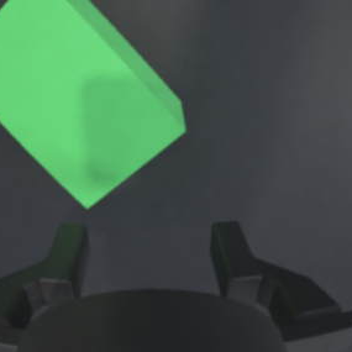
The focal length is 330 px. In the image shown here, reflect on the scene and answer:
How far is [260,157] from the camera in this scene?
17.5 cm

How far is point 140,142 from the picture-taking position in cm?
12.2

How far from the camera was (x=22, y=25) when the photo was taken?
0.329 ft

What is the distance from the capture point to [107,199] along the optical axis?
18.4cm

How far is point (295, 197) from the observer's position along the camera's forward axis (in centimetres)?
18.7

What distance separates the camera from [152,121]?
0.118 meters

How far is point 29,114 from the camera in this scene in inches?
4.55

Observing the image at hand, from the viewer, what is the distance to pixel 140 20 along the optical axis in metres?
0.141
